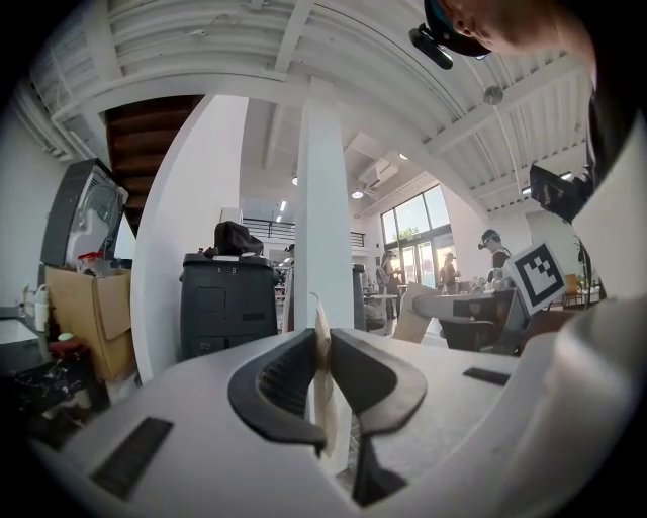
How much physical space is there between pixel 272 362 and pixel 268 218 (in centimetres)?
658.8

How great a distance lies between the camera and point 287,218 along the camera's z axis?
20.864 feet

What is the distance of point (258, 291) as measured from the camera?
0.781 m

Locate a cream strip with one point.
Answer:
[326,410]

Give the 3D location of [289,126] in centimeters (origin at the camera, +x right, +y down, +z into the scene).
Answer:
(-111.5, -431.2, 409.7)

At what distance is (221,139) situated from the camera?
1.186 metres

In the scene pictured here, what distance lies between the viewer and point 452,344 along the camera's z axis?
0.146m

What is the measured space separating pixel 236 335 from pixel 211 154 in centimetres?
151.0

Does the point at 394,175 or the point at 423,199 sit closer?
the point at 423,199

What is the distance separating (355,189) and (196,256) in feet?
21.976

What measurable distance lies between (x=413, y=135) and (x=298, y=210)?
1826mm

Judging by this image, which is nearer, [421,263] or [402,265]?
[421,263]

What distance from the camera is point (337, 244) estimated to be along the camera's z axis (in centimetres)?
63.9

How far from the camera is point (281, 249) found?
6.006m

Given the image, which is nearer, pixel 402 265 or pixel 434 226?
pixel 434 226

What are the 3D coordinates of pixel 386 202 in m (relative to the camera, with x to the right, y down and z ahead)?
(2.902, -2.480, 6.485)

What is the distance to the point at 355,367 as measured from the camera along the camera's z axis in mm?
75

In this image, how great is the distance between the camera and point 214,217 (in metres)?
1.532
